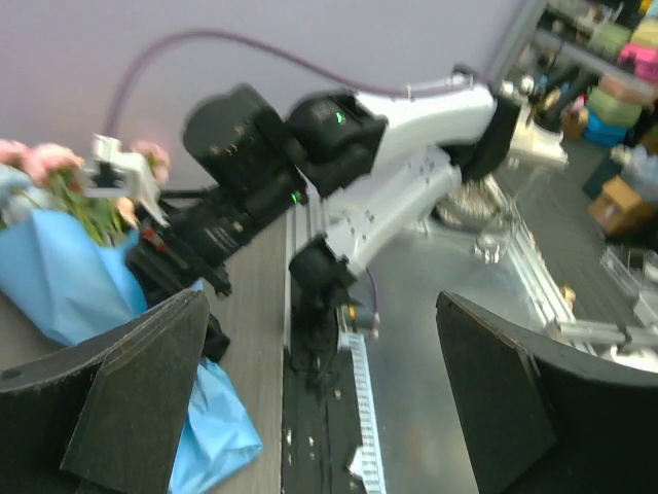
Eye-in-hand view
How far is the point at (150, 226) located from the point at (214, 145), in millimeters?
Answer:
93
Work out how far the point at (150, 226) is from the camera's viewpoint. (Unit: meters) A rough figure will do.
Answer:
0.32
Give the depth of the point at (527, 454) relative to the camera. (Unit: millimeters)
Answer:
83
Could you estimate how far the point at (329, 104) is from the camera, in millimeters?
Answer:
349
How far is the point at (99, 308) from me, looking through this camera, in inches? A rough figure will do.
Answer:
17
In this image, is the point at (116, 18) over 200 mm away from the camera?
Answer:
yes
